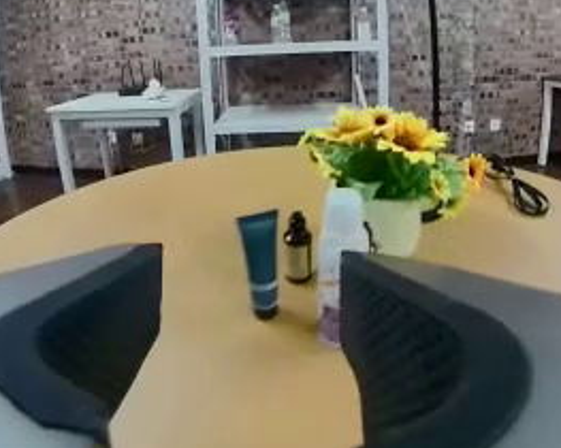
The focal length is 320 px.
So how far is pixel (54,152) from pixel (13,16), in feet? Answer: 4.4
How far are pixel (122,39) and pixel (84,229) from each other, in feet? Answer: 7.5
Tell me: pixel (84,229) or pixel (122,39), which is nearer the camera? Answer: pixel (84,229)
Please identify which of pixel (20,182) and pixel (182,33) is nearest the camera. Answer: pixel (182,33)
